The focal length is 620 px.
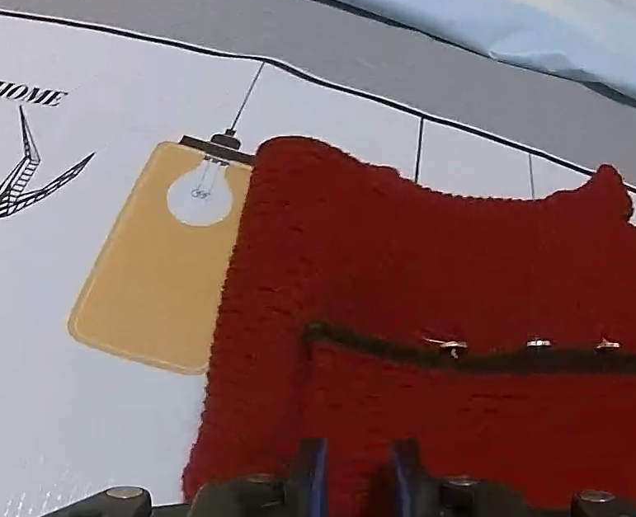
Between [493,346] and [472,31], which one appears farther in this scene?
[472,31]

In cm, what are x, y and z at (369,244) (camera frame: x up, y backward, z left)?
(0.6, -24.8, -2.0)

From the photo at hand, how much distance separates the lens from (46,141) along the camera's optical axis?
0.286 metres

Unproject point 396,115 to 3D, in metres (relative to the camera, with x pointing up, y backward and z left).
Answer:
(0.084, -0.356, -0.045)

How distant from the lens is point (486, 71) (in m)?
0.414

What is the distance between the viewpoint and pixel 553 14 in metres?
0.468

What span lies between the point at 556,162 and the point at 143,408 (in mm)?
285

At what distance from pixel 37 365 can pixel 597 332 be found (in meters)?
0.231

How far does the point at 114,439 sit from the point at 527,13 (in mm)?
441

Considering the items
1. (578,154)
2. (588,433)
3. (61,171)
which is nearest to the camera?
(588,433)

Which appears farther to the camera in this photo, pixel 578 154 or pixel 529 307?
pixel 578 154

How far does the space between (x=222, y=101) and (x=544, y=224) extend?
0.181 m

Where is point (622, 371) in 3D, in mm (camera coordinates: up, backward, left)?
(-47, -237, -129)

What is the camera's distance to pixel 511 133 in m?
0.373

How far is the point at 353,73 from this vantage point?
1.225 ft

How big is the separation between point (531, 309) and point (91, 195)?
0.662ft

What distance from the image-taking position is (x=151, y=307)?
0.798ft

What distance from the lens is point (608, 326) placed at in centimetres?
25.1

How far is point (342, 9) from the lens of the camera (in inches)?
16.71

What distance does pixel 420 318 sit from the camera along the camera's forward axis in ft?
0.766

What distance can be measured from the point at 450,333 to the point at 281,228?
7.7cm

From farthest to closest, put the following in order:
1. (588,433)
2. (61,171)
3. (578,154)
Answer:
(578,154) > (61,171) > (588,433)
